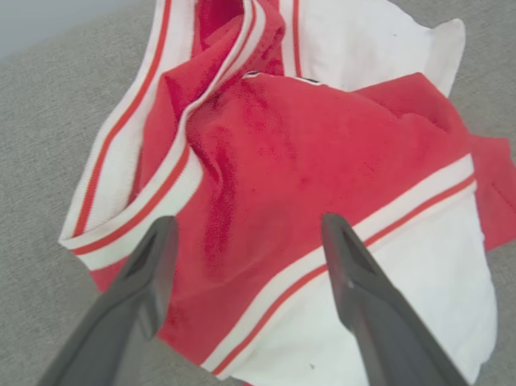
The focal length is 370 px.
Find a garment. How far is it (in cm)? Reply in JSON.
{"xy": [317, 154], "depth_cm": 16.5}
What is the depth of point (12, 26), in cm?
45.3
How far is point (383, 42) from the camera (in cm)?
23.0
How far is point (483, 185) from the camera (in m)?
0.196
